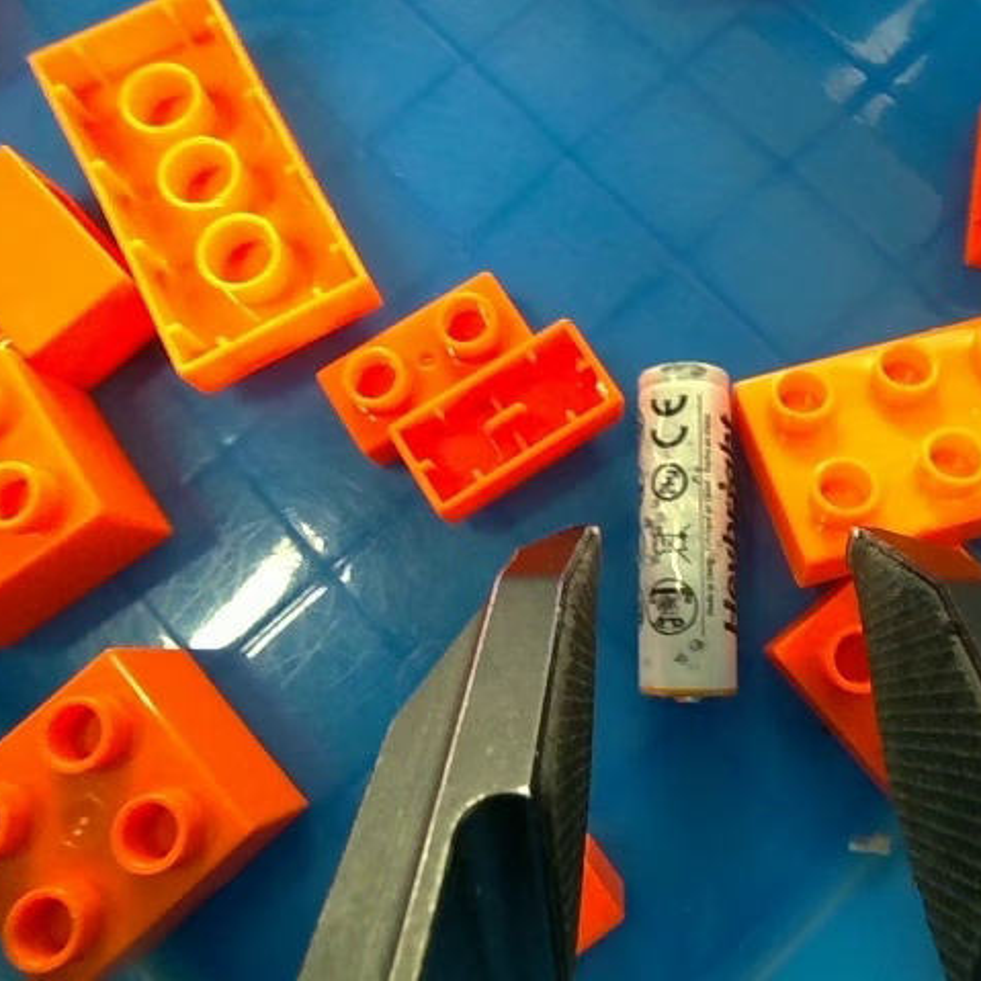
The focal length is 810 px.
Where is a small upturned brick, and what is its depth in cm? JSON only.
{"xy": [508, 416], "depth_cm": 12.0}
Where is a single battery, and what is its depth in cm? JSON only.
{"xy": [687, 531], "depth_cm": 11.3}
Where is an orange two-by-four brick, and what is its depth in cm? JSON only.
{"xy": [975, 439], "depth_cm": 11.0}
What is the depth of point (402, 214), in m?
0.139
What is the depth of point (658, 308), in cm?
13.5
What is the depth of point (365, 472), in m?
0.128
